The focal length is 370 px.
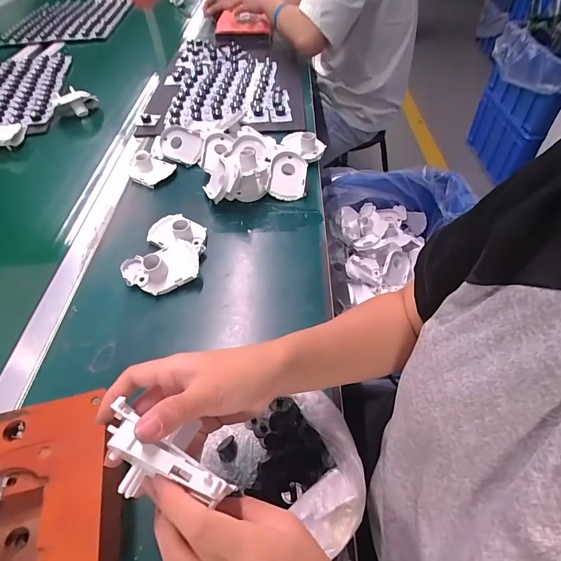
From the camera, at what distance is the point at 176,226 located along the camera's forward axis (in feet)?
1.752

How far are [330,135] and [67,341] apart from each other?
90.6 cm

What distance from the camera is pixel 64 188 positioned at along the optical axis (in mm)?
823

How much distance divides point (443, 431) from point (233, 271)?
0.337 m

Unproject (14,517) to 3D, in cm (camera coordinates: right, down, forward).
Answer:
(-21.5, 19.2, 29.7)

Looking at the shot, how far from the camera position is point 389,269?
2.705ft

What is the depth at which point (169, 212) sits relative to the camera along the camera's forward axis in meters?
0.579

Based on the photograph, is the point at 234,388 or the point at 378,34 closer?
the point at 234,388

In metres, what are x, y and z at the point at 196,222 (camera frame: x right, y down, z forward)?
(-0.131, -0.090, 0.568)

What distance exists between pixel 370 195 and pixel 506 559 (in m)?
0.788

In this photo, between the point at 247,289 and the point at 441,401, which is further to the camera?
the point at 247,289

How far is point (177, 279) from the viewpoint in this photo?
48.7 cm

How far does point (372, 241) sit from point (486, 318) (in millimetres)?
652

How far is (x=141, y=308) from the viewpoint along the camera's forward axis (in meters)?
0.477

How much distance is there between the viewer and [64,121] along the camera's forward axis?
785 mm

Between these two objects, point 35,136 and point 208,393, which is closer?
point 208,393

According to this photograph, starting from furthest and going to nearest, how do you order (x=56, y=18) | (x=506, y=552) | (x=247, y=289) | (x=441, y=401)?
1. (x=56, y=18)
2. (x=247, y=289)
3. (x=441, y=401)
4. (x=506, y=552)

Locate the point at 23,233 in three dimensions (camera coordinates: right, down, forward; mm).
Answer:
(-597, -110, 851)

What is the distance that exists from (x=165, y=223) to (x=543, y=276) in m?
0.480

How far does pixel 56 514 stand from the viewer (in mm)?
275

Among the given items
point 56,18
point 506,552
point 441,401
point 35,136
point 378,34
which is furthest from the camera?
point 56,18

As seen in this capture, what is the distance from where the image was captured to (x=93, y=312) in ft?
1.559

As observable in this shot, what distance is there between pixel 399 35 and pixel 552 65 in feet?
2.029
